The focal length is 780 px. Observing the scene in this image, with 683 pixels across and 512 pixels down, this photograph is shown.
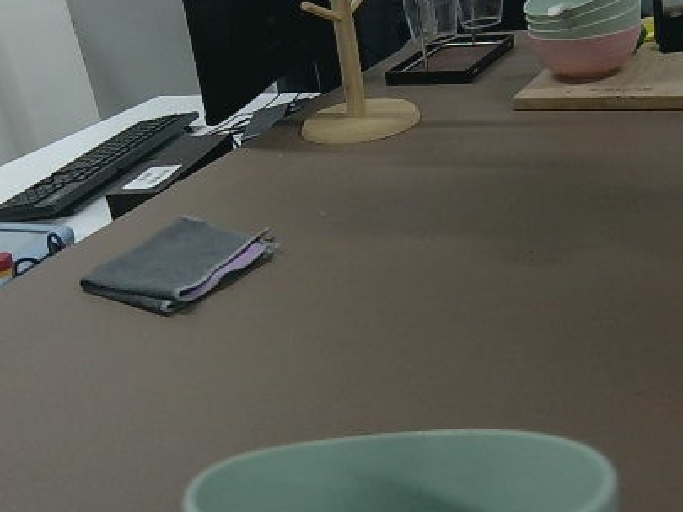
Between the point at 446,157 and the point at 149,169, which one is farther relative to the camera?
the point at 149,169

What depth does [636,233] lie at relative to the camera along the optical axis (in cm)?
59.9

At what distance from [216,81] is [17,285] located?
39.6cm

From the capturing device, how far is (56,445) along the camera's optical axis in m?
0.481

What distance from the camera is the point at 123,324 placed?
23.84 inches

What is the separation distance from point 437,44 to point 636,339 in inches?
34.80

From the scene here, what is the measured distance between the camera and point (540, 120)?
34.56 inches

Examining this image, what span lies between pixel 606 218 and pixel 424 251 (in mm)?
149

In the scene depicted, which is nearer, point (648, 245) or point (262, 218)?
point (648, 245)

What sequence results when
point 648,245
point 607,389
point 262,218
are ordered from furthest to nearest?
point 262,218 > point 648,245 > point 607,389

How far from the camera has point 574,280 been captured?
1.815ft

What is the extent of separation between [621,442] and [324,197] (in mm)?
428

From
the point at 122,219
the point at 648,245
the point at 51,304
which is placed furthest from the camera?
the point at 122,219

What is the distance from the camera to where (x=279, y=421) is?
1.529 ft

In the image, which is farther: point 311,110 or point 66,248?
point 311,110

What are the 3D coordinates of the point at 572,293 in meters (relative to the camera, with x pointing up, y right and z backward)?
(-0.026, 0.158, -0.538)

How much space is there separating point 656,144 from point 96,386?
553 millimetres

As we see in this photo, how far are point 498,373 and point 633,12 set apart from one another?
59.7 cm

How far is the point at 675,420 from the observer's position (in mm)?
410

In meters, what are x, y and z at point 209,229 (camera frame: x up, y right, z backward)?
(0.024, -0.120, -0.714)

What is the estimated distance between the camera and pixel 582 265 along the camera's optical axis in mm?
571

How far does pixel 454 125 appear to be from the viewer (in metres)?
0.912

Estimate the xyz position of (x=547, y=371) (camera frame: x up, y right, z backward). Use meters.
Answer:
(-0.068, 0.121, -0.466)
